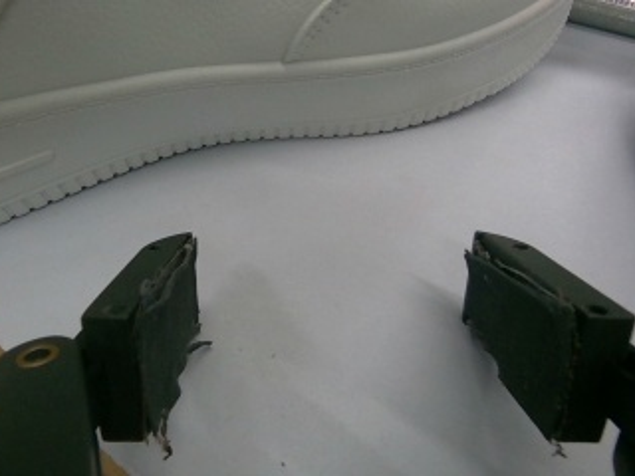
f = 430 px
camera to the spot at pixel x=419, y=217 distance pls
About 0.129 m.
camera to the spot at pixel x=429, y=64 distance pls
About 0.136 m.
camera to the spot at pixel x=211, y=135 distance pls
About 0.133 m.
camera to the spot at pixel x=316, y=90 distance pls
About 0.131 m.
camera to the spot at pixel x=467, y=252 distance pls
About 0.092 m.
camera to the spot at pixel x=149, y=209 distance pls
About 0.128 m.
